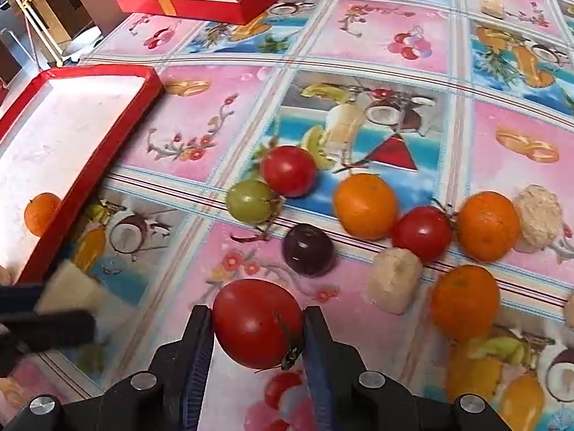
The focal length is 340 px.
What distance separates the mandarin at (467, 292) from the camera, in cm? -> around 12.7 cm
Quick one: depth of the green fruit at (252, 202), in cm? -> around 18.9 cm
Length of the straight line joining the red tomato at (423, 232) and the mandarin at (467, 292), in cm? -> around 3.6 cm
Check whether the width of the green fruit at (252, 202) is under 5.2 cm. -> yes
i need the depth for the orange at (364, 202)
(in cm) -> around 16.2 cm
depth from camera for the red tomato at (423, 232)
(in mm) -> around 149 mm
